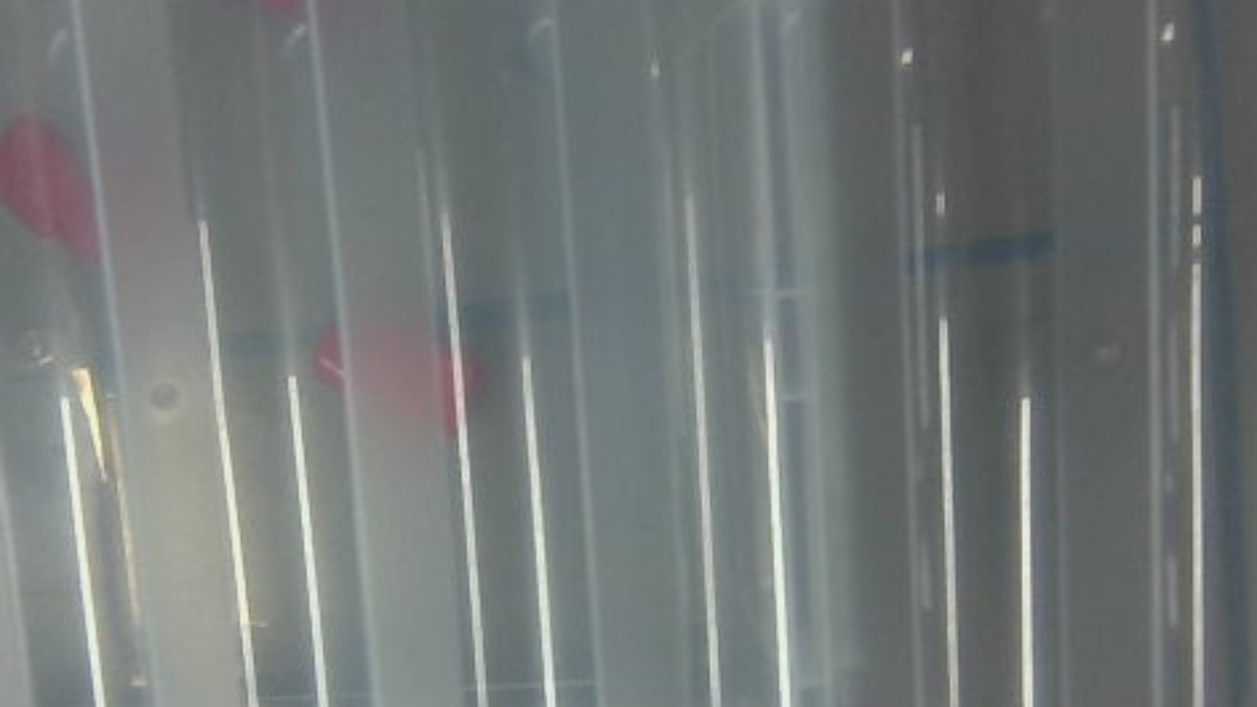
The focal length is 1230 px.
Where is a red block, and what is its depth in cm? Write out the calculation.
Location: (30, 166)
Opposite edges: (1, 138), (97, 234)
Size in pixels = sqrt((97 - 1)^2 + (234 - 138)^2) = 136 px
Physical size ≈ 3.6 cm
Distance = focal length * physical size / size in pixels = 1230 * 3.6 / 136 = 32.6 cm
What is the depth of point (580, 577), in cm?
33.6
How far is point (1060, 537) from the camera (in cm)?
32.6
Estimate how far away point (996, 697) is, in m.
0.333
